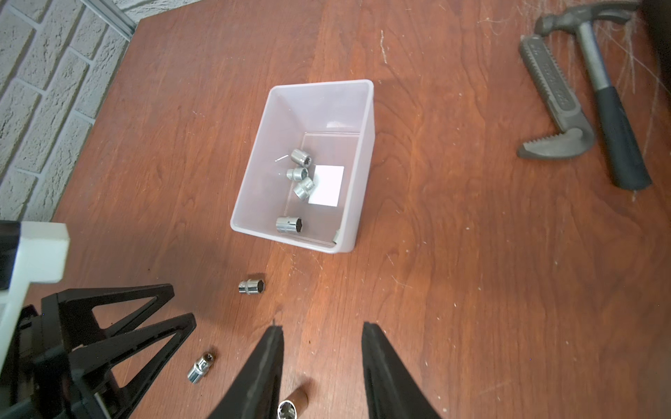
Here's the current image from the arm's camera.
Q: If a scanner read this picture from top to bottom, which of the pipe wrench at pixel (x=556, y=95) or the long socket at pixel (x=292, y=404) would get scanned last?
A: the long socket
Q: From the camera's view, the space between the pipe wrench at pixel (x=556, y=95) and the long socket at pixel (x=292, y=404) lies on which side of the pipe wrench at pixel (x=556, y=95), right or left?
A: left
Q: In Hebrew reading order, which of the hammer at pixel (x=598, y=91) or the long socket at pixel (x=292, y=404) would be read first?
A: the hammer
